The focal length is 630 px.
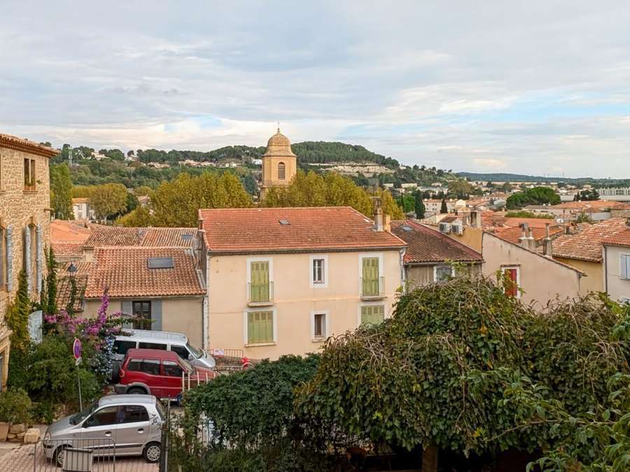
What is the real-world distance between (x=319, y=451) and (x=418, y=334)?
285 centimetres

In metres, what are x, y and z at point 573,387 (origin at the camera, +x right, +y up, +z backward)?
(3.84, -2.25, -9.63)

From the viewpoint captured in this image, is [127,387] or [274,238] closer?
[127,387]

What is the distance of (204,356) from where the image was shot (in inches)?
786

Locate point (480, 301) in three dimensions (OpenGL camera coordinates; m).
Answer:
(2.63, -1.05, -10.24)

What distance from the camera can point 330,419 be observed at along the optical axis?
34.5 ft

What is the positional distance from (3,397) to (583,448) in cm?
1188

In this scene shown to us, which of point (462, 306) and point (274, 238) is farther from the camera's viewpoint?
point (274, 238)

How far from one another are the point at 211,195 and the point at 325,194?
346 inches

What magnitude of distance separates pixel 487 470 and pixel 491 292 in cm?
316

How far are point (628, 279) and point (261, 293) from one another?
1571 cm

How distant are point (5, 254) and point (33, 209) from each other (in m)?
3.27

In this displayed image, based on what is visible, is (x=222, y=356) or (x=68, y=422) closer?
(x=68, y=422)

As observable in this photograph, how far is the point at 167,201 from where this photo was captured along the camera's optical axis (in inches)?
1880

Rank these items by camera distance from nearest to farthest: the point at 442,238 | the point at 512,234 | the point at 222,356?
the point at 222,356
the point at 442,238
the point at 512,234

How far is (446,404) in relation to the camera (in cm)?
959

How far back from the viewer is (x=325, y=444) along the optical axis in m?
11.2

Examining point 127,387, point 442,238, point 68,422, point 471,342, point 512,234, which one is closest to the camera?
point 471,342

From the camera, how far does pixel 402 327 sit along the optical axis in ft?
34.7

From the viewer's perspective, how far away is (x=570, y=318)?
10007 millimetres

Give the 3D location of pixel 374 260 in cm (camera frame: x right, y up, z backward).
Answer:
(227, -93, -2424)

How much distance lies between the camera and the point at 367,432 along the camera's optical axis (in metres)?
9.92

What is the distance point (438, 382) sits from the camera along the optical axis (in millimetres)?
9636
